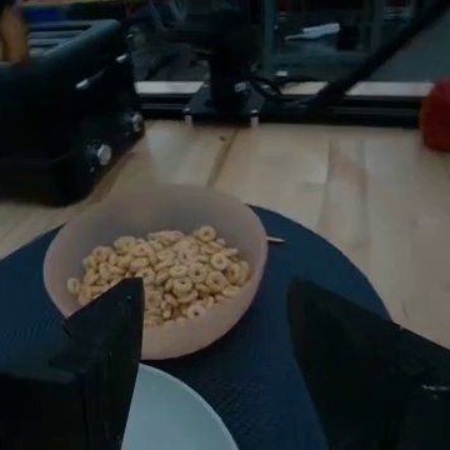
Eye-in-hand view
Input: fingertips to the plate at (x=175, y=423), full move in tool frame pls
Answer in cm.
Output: left: 1.7 centimeters, down: 15.1 centimeters, forward: 10.5 centimeters
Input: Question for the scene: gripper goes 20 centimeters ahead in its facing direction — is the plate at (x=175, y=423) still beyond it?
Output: no
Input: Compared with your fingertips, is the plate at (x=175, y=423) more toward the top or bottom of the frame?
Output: bottom
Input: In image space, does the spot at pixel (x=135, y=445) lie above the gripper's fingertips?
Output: no
